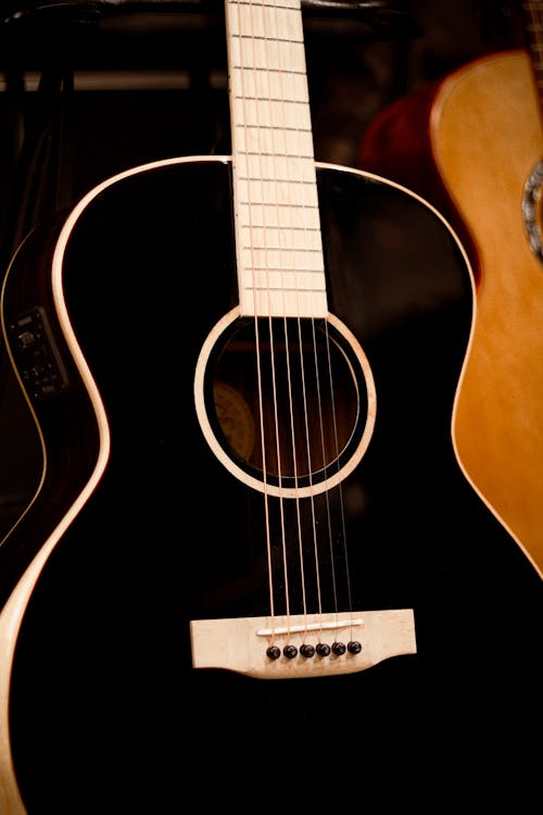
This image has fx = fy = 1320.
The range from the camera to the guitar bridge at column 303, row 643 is 91 centimetres.
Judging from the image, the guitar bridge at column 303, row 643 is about 15 centimetres long.
